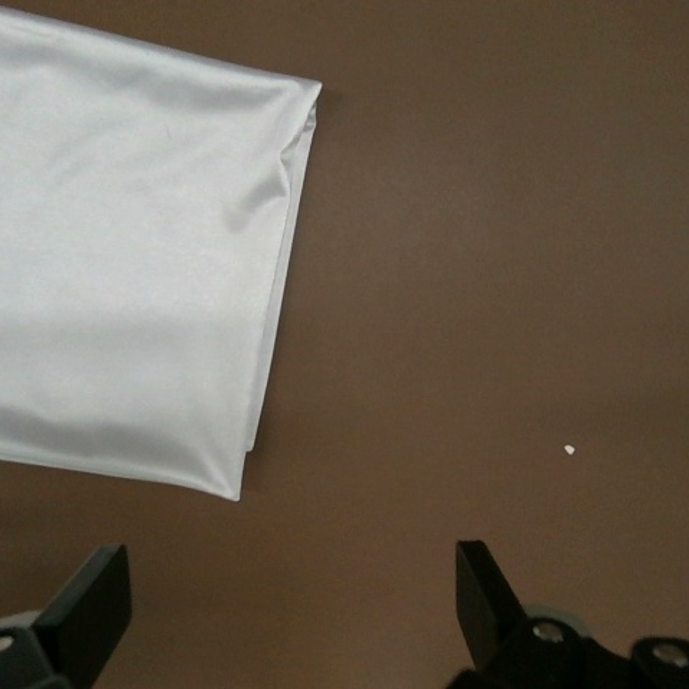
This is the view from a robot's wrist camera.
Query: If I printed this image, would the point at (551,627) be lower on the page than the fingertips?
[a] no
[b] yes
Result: [b]
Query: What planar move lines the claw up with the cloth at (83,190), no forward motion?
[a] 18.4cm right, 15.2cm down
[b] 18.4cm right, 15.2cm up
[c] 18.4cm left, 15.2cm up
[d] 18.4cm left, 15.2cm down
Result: [c]
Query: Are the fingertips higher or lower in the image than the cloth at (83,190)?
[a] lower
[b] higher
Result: [a]
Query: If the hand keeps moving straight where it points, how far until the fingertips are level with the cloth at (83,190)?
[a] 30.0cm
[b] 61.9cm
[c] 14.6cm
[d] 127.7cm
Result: [a]
